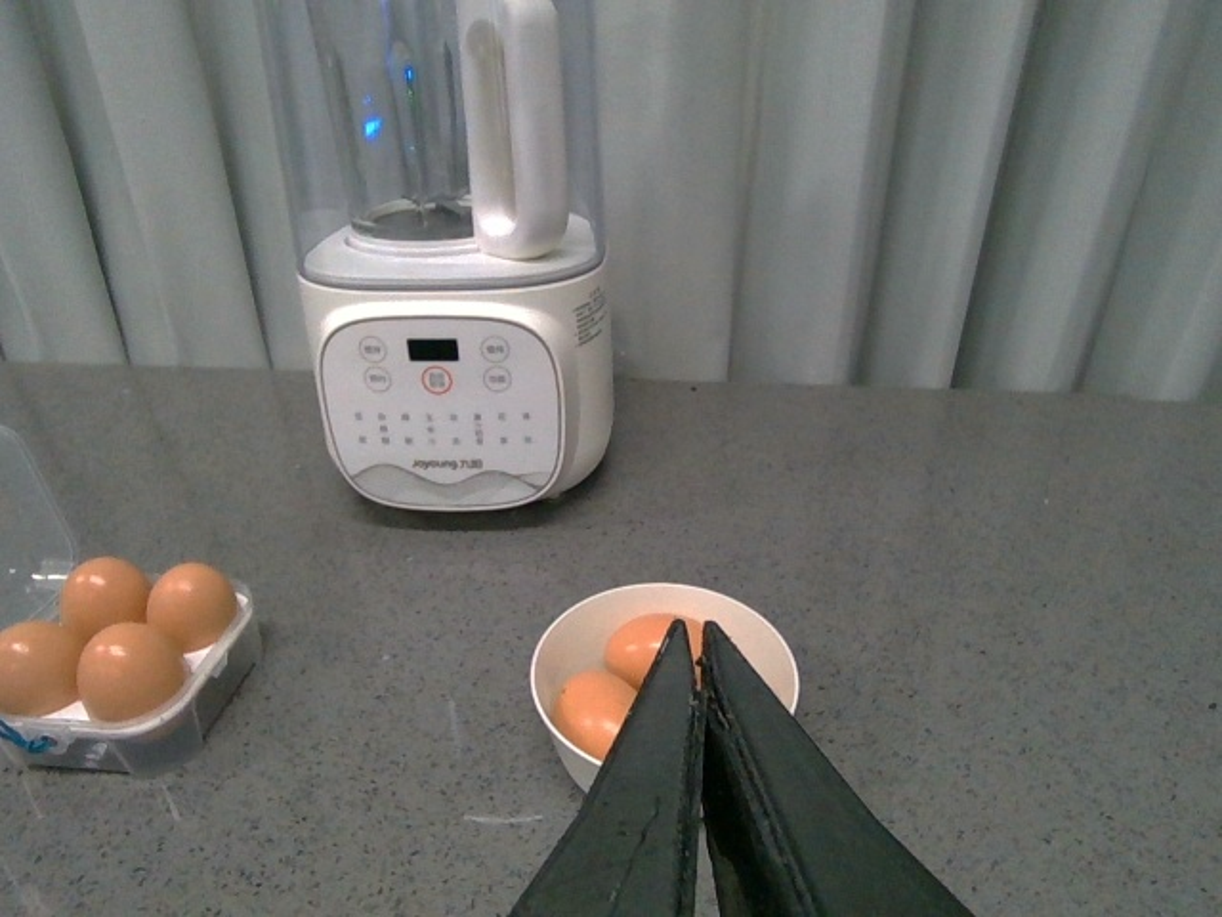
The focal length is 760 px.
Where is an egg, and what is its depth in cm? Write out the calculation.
Pixel: (41, 650)
Edges: (42, 621), (42, 715)
Size in pixels = 715 - 621 = 94 px
Actual size ≈ 4.3 cm
Distance from the camera = focal length * actual size / size in pixels = 760 * 4.3 / 94 = 34.8 cm
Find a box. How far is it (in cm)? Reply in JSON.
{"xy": [146, 746], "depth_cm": 33.6}
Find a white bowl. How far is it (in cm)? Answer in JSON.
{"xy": [569, 644], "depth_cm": 36.8}
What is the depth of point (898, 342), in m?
0.744
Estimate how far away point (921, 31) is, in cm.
61.4
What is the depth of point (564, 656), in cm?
36.5
